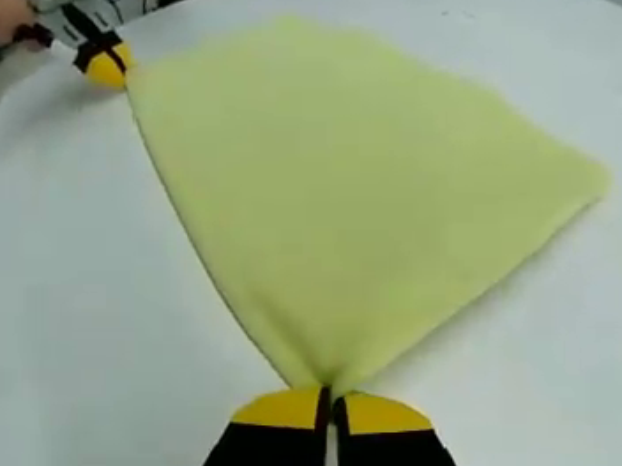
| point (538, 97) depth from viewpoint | 0.241 m |
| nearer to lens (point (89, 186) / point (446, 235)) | point (446, 235) |
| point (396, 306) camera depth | 0.140 m |
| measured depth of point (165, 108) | 0.274 m |
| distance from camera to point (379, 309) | 0.140 m |
